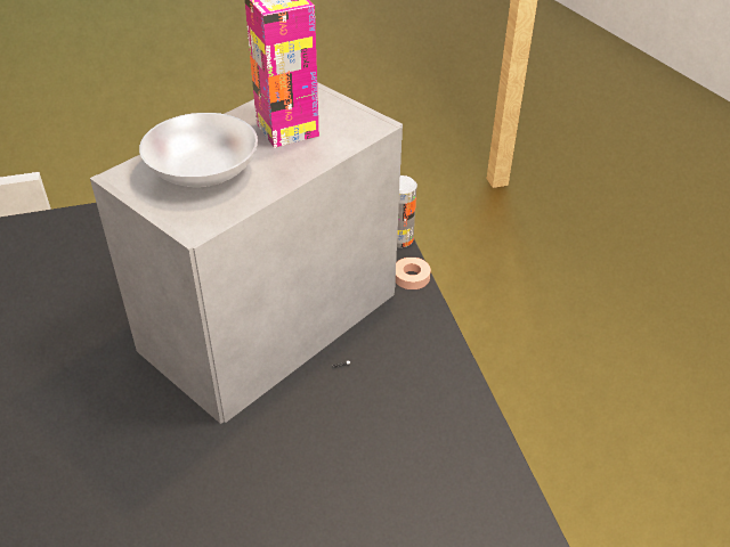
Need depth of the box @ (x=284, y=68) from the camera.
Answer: 1.07 meters
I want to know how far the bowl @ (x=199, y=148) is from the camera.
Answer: 1.13 meters
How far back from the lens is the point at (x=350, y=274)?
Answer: 1.27 meters
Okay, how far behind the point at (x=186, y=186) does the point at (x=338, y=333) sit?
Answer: 0.29 meters
